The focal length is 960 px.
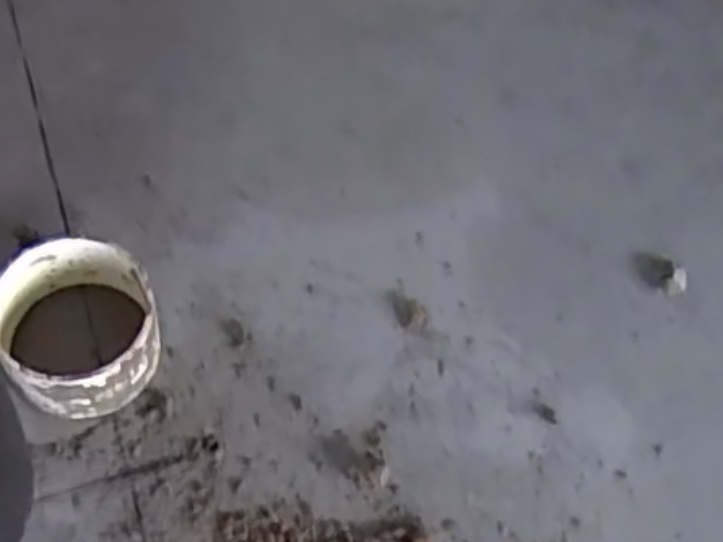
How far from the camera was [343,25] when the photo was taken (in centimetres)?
89.0

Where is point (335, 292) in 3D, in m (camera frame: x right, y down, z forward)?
(-0.020, 0.017, 0.751)

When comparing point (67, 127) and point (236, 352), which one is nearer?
point (236, 352)

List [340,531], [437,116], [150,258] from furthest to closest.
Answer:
1. [437,116]
2. [150,258]
3. [340,531]

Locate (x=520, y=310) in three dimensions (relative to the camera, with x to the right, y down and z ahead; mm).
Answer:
(126, 31, 768)

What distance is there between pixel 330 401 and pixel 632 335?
0.792ft

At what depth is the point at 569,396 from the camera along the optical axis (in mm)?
739

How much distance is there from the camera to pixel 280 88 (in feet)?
2.759

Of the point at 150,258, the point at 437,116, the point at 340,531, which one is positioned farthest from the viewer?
the point at 437,116

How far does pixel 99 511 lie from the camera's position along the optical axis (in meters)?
0.647

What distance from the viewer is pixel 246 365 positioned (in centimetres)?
71.0

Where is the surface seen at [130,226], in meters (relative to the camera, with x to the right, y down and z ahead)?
(-0.181, -0.035, 0.751)

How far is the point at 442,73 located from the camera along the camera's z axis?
874 millimetres

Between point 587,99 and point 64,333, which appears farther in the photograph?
point 587,99

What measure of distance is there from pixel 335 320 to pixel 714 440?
29.2 centimetres

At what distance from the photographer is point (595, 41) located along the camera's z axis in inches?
35.76

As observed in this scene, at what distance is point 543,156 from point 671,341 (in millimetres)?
191

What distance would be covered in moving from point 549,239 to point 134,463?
372 millimetres

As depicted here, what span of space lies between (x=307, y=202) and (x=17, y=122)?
28.0 cm

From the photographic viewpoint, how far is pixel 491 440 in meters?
0.707

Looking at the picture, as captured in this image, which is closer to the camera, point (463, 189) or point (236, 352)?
point (236, 352)

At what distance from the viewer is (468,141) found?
83.4 cm

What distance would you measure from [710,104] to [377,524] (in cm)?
49.3
